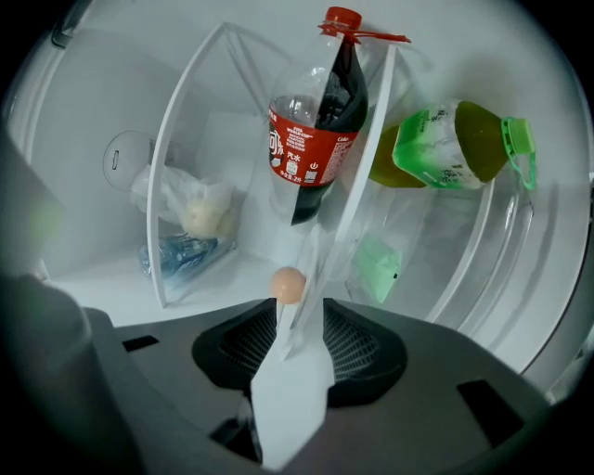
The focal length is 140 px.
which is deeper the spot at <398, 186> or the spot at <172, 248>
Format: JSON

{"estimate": "spot at <398, 186>"}

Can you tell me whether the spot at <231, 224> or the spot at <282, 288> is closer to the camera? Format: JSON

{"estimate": "spot at <282, 288>"}

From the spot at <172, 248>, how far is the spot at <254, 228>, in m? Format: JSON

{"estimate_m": 0.237}

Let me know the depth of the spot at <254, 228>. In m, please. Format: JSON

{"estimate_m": 0.405}

